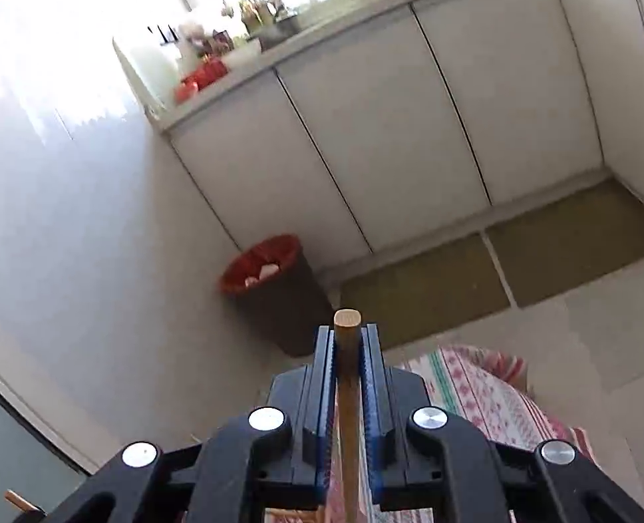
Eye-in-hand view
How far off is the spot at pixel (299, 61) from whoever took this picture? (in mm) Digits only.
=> 1000
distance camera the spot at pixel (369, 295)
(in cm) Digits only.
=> 129.6
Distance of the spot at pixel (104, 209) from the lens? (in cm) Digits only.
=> 86.2
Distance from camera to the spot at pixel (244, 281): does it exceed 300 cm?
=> No
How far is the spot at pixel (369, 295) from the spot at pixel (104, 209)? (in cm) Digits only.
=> 82.1
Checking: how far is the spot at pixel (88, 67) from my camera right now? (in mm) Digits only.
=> 900
